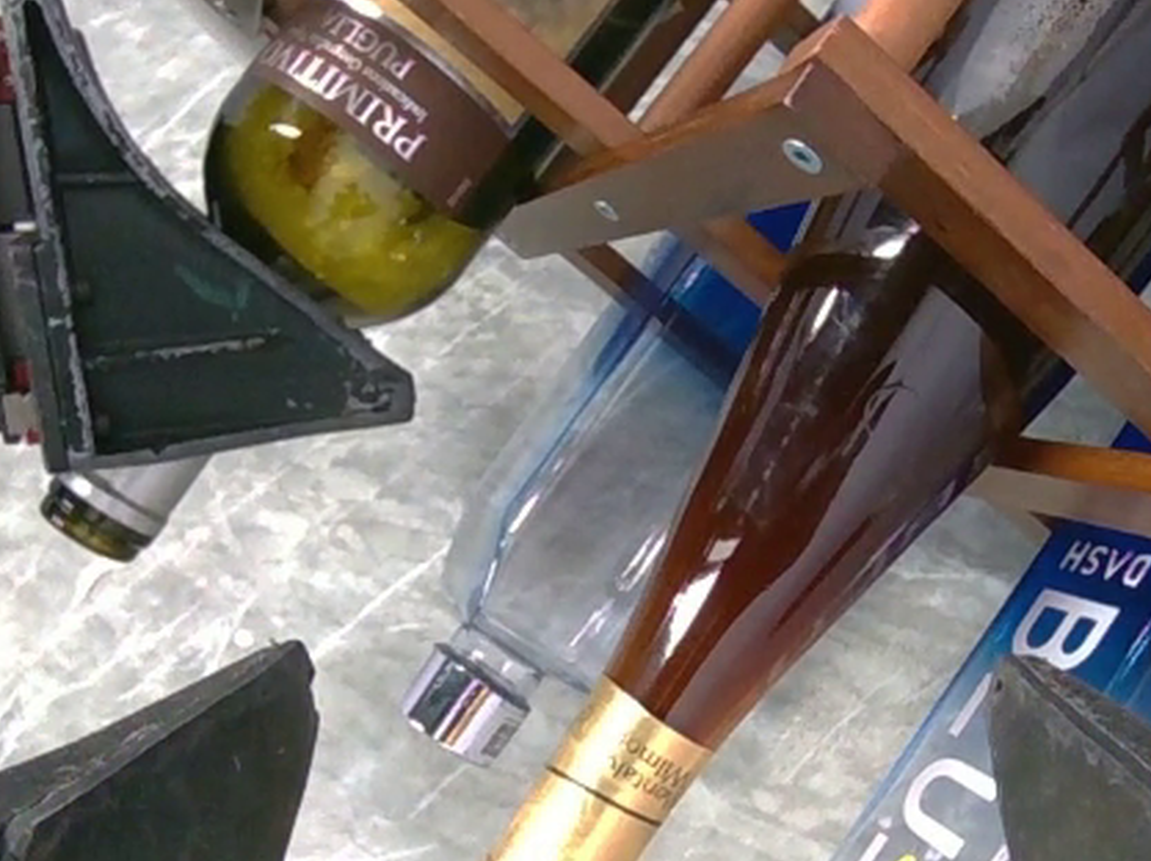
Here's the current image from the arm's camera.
**To tow the gold-foiled bottle seen at x=1135, y=23 farther from the chrome bottle cap seen at x=459, y=702, which way should the robot drag it, left or right?**
right

**Suppose the chrome bottle cap seen at x=459, y=702 is pushed on its left side, camera view. Does it slide toward the gold-foiled bottle seen at x=1135, y=23?**
yes

